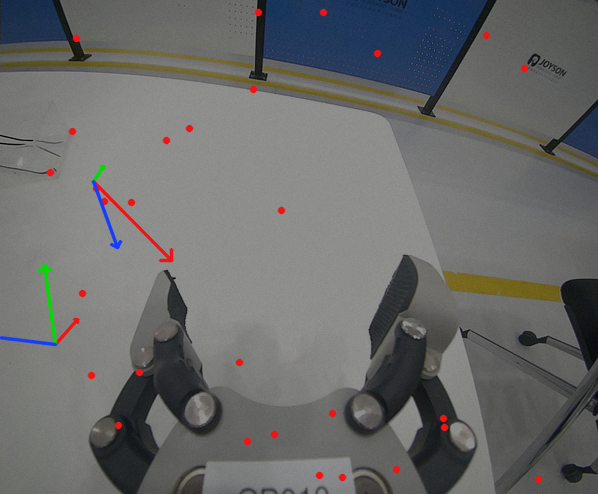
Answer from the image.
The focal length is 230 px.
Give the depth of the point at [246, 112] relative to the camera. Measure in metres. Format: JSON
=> {"value_m": 0.364}
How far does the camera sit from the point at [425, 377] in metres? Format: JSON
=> {"value_m": 0.076}
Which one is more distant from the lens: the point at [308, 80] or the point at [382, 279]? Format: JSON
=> {"value": "point at [308, 80]"}
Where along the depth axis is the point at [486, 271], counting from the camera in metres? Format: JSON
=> {"value_m": 1.107}
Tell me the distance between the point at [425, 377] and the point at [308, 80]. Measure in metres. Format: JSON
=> {"value_m": 1.914}
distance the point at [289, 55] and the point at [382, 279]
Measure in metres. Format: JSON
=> {"value_m": 1.735}
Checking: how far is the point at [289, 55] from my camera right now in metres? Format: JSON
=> {"value_m": 1.422}
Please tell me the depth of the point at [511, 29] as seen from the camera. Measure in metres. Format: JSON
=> {"value_m": 1.420}
